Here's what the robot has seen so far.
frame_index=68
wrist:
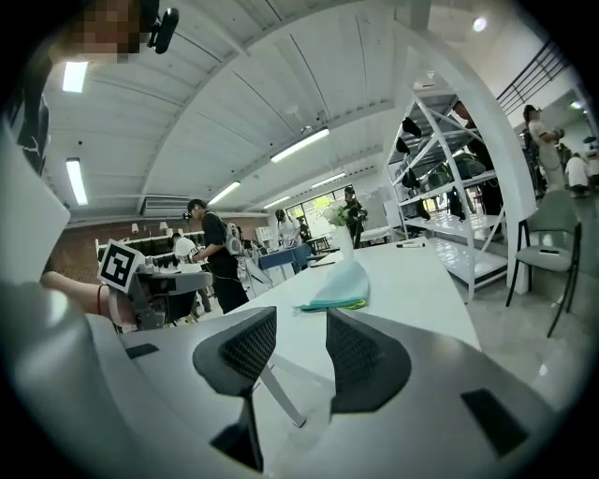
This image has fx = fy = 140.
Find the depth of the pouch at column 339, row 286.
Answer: 1.1 ft
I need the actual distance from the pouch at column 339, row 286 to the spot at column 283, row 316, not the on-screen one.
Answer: 0.5 ft
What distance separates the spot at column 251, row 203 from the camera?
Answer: 16.4 ft
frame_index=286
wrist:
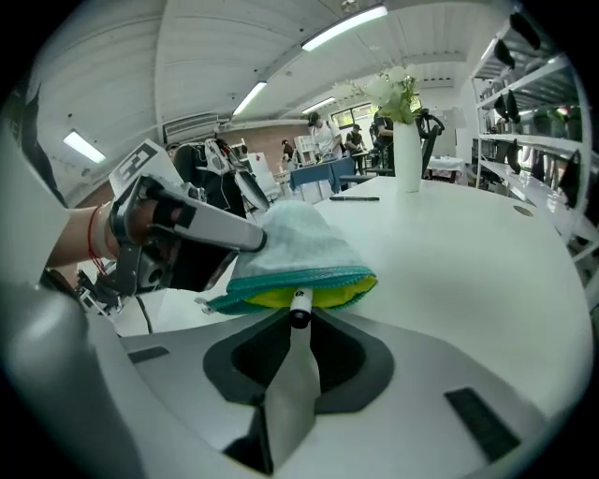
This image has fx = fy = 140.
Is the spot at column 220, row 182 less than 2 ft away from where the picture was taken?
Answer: nope
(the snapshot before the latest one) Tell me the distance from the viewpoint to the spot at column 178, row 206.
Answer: 9.7 ft
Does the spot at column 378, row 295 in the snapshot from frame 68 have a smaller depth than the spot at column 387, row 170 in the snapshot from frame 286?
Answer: yep
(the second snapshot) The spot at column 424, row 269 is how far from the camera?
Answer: 0.4 ft
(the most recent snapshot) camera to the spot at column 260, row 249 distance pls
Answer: 0.4 ft
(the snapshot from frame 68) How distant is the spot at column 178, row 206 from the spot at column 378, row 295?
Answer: 14.5 ft
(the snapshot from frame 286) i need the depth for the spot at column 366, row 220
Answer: 0.9 ft
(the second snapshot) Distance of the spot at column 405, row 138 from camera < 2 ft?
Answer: yep
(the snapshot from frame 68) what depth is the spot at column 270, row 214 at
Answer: 16.5 ft
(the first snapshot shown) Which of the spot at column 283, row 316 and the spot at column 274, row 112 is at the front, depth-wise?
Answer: the spot at column 283, row 316
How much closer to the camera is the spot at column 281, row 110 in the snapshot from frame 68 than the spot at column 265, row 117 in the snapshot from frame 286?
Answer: 6.4 ft
